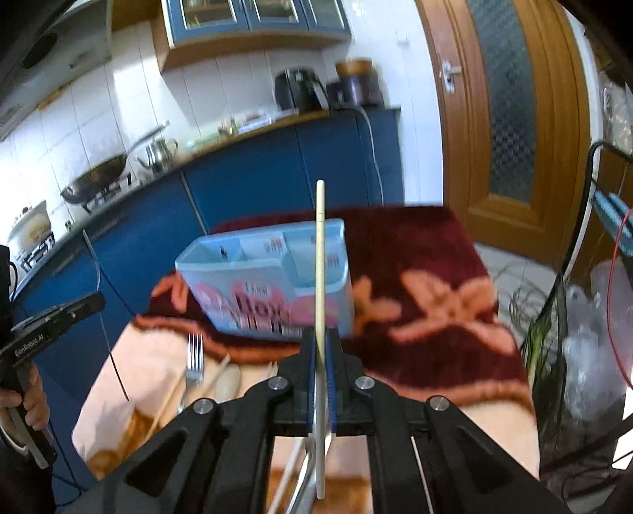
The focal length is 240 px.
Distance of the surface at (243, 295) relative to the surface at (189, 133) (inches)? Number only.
46.3

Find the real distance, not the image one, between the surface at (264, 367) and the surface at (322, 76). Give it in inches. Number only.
71.8

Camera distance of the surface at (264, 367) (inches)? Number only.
9.6

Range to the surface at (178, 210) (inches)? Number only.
26.3

